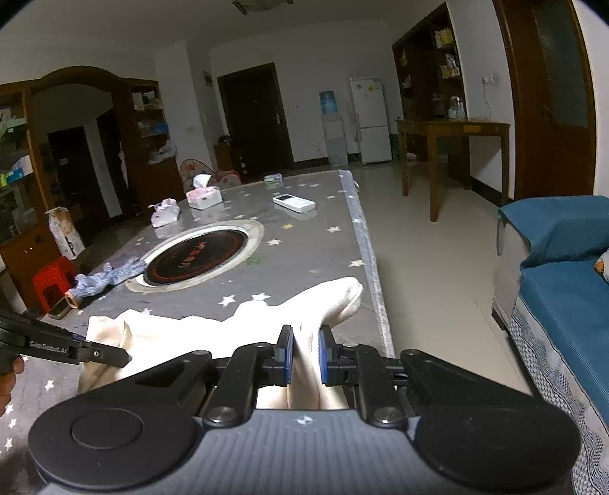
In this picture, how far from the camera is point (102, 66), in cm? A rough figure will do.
216 cm
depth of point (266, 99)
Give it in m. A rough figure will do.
4.30 m
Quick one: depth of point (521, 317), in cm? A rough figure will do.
76 cm
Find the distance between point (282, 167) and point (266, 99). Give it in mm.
1280 mm
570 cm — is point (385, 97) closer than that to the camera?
Yes
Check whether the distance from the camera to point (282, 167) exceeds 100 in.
Yes
